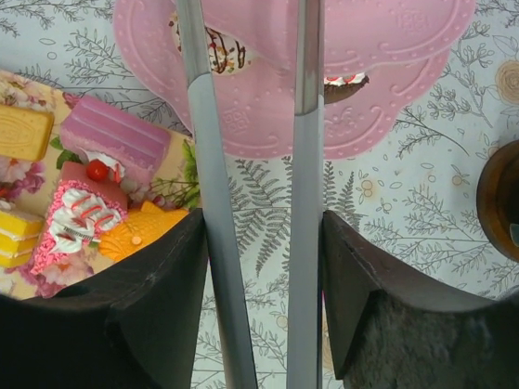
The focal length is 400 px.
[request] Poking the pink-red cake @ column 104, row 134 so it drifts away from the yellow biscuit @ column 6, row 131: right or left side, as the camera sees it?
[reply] left
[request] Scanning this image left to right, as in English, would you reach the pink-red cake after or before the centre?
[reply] before
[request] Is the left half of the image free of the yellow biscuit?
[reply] no
